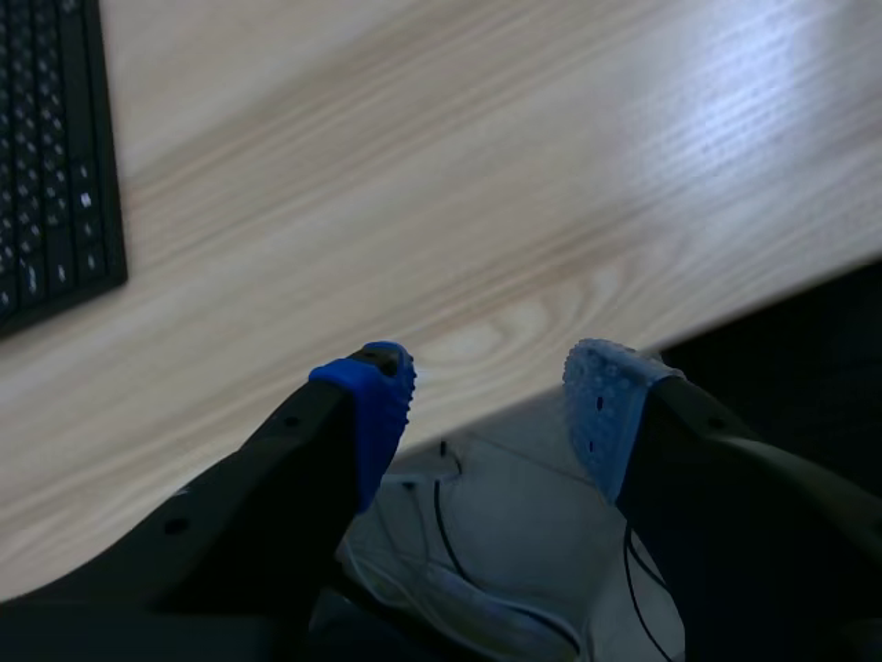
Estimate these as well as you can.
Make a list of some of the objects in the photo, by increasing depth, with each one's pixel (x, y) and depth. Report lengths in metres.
- black keyboard: [62, 246]; 0.297 m
- white cable: [426, 611]; 0.940 m

